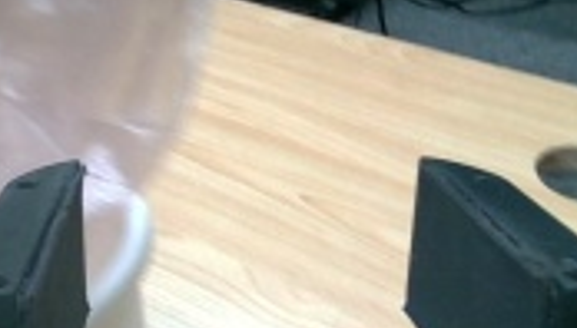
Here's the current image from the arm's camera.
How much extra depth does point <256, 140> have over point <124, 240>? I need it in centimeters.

28.6 cm

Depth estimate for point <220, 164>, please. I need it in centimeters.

43.9 cm

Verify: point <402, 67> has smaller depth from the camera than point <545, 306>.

no

